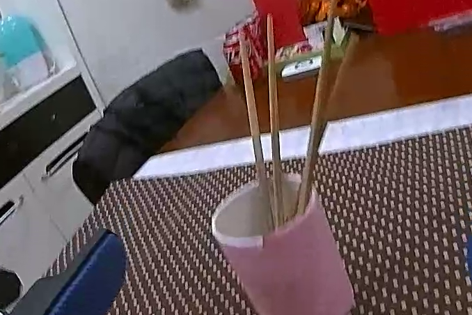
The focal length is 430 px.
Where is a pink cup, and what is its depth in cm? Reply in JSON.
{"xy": [293, 277], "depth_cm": 28.0}
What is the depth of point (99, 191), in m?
0.775
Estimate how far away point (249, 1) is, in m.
1.221
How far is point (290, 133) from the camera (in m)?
0.655
